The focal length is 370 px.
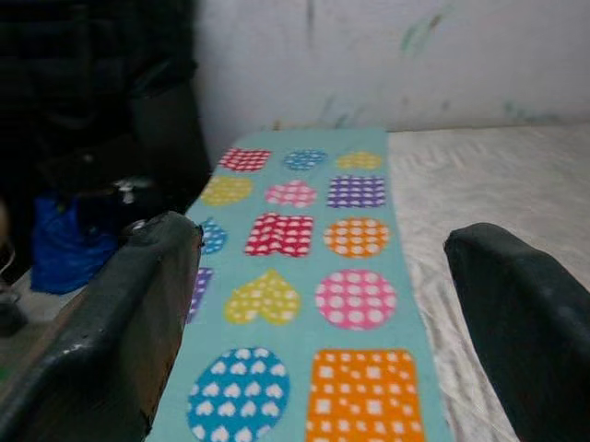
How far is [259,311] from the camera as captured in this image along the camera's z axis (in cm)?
62.0

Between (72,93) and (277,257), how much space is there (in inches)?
24.99

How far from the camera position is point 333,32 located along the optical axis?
1.110 m

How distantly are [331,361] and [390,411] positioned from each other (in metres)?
0.101

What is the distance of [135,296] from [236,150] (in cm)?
111.4

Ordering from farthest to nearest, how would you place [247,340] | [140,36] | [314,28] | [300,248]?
[314,28] → [140,36] → [300,248] → [247,340]

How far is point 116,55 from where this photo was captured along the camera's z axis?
0.843m

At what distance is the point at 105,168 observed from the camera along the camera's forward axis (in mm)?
1011

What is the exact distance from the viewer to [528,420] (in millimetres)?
70

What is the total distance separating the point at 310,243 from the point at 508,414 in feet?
2.230

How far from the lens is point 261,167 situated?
3.419 feet

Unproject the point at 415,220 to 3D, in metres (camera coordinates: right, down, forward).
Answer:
(0.250, 0.005, 0.792)

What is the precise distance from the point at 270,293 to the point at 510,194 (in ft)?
1.922

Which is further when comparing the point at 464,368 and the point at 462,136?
the point at 462,136

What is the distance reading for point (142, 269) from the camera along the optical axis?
0.067 meters

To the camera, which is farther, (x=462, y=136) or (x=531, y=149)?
(x=462, y=136)

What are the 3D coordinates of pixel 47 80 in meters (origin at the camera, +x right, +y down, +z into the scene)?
(-0.582, -0.322, 0.879)

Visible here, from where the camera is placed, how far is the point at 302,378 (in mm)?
513

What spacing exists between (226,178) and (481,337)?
95.4 centimetres

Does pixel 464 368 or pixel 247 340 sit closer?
pixel 464 368

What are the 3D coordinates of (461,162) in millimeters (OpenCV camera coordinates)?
(433, -146, 987)

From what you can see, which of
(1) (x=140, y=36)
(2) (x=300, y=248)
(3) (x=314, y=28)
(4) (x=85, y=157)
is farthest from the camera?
(3) (x=314, y=28)

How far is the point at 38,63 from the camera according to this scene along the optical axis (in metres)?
0.864
